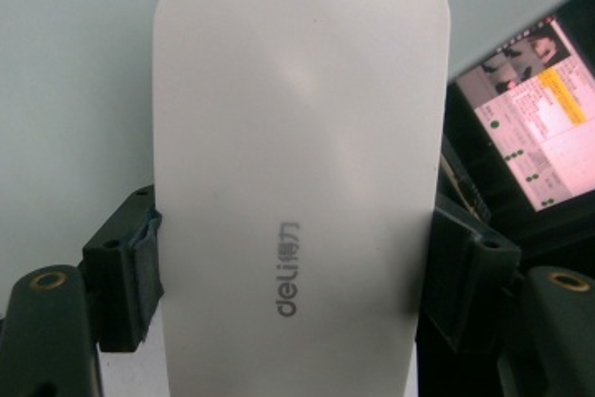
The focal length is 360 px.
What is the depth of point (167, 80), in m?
0.078
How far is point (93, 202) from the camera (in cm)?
11.0
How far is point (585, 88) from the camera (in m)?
1.050
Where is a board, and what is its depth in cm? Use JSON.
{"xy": [28, 124], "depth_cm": 10.4}
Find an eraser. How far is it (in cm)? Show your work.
Location: (301, 166)
Edge pixels: (156, 198), (433, 198)
Span in the image = 433 − 156 = 277 px
Real span ≈ 6.4 cm
Depth = focal length × real span / span in the image = 360 × 6.4 / 277 = 8.3 cm
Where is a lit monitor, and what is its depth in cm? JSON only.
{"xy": [531, 141], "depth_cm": 110.4}
